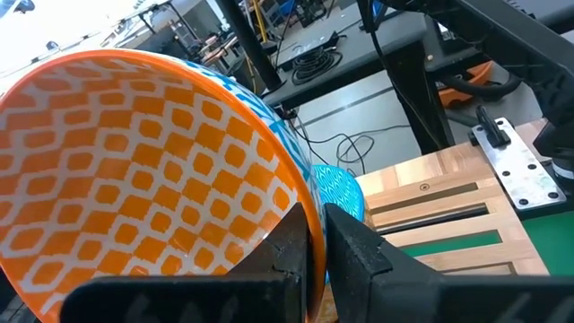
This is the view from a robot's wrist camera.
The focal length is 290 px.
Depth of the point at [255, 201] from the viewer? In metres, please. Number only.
0.14
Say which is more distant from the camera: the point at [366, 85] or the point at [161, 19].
point at [161, 19]
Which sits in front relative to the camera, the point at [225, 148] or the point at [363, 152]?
point at [225, 148]
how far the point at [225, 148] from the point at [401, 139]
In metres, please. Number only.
1.93
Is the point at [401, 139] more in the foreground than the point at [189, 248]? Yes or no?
no
